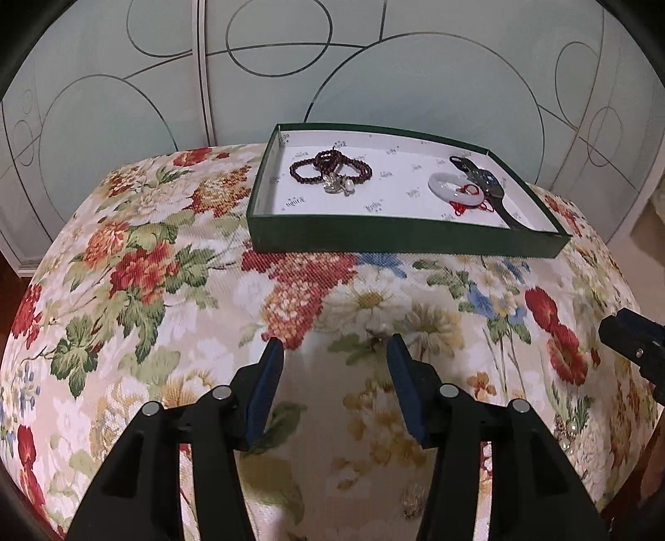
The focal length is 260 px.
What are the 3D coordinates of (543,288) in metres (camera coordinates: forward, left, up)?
(0.186, -0.202, -0.009)

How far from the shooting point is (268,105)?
306 millimetres

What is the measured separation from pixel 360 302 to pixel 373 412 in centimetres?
7.0

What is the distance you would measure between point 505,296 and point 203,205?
285mm

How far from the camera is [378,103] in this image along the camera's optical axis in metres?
0.312

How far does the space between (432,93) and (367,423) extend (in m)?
0.419

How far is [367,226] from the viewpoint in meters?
0.168

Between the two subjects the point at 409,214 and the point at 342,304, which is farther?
the point at 409,214

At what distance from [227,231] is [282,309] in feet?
0.296

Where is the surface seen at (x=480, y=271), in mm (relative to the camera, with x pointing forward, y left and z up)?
(190, -123, 6)

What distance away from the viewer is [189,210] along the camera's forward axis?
0.211 meters

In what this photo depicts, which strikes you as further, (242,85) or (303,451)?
(242,85)

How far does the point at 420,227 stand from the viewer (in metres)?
0.171

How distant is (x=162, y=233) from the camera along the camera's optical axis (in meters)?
0.186

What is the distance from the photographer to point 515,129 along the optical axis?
1.035 ft

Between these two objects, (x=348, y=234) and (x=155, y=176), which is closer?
(x=348, y=234)

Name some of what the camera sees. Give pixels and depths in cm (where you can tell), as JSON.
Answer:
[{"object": "white bangle", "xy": [450, 186]}, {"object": "dark bead bracelet", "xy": [330, 170]}, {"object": "green tray", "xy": [407, 239], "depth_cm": 18.1}, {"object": "black watch", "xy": [484, 183], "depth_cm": 26.2}]

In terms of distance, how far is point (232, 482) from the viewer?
39 mm
